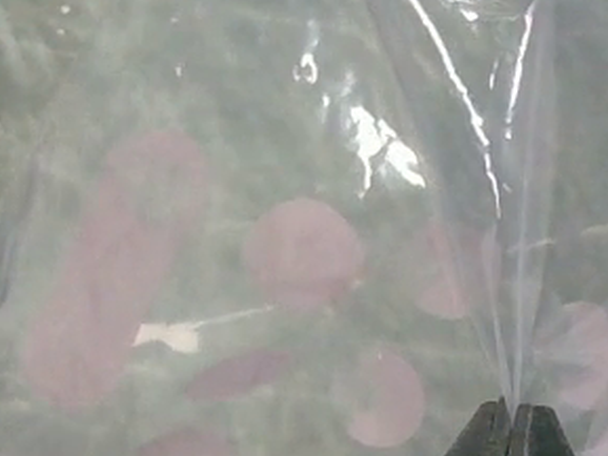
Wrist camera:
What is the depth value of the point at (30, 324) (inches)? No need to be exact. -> I'd estimate 16 inches.
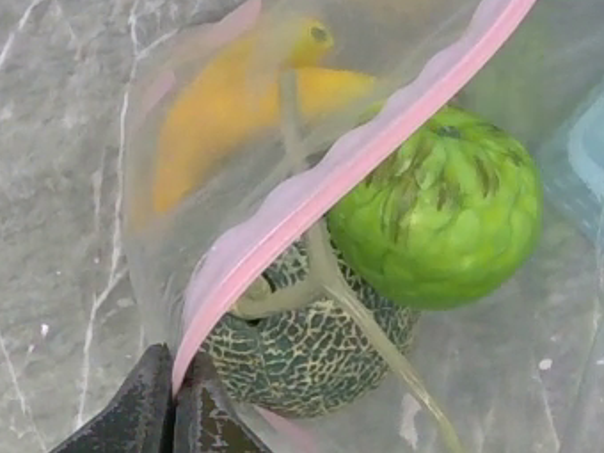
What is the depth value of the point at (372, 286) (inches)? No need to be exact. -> I'd estimate 10 inches.
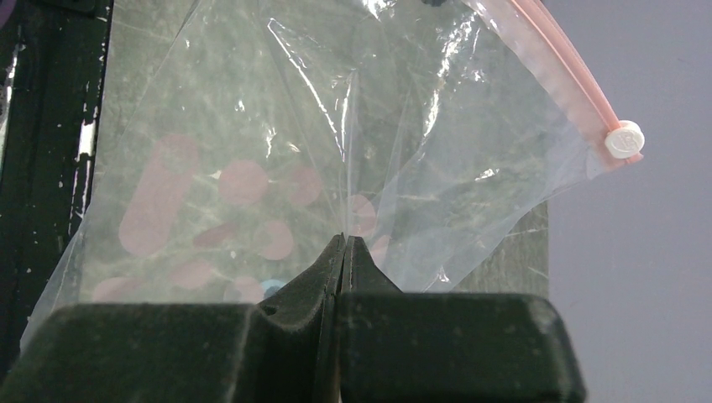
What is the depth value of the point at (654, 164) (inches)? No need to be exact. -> I'd estimate 22 inches.
